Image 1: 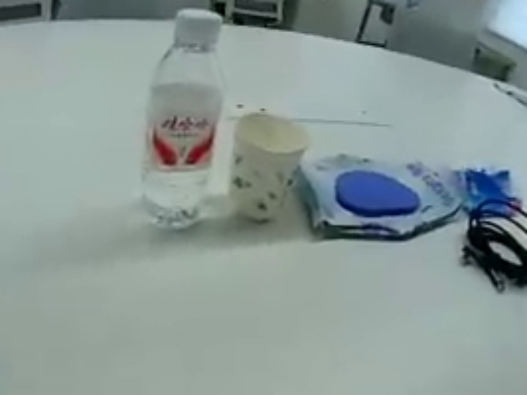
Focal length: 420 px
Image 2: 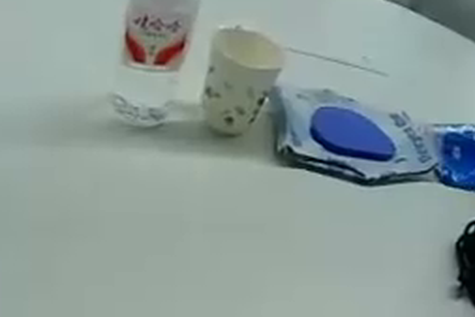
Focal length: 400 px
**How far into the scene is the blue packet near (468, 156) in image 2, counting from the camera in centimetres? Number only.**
42.9

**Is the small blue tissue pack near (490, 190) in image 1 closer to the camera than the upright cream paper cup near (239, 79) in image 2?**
No

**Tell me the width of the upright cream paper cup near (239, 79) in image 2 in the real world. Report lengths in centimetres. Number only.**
5.5

